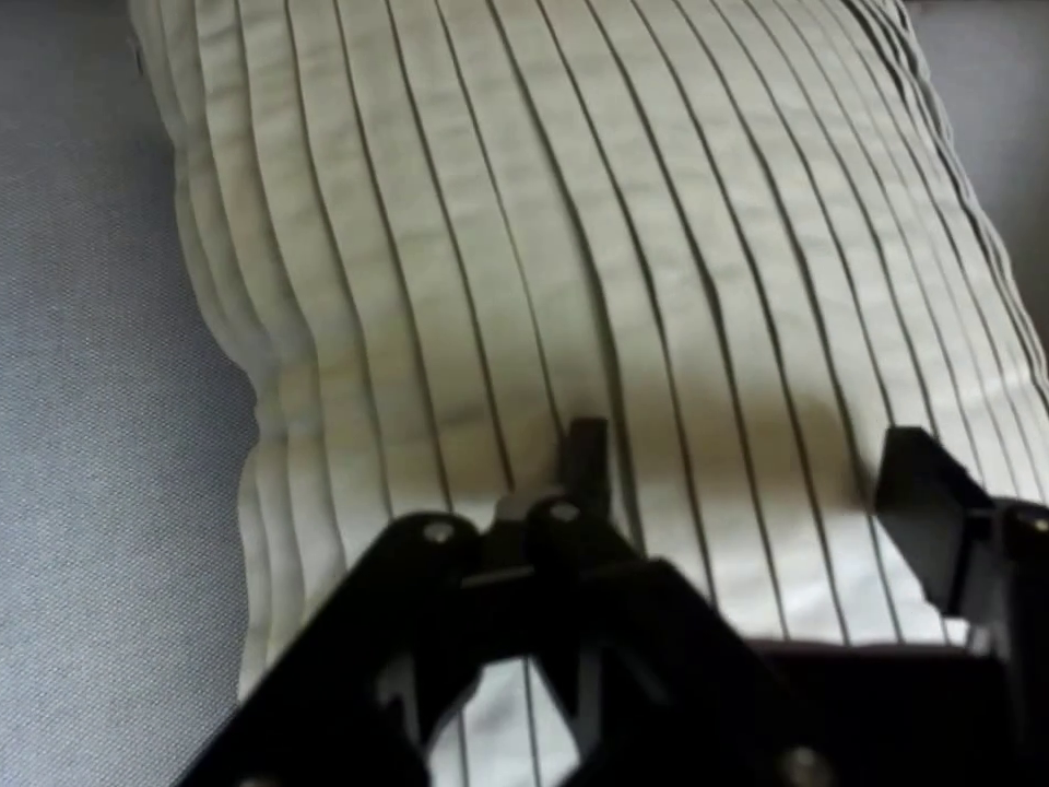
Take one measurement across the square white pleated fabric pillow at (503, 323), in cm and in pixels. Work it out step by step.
Real span ≈ 23.0 cm
Endpoints: (222, 343), (1013, 288)
Apparent span = sqrt((1013 - 222)^2 + (343 - 288)^2) = 793 px
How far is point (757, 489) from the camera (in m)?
0.185
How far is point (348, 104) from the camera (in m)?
0.204
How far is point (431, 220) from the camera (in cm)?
19.3
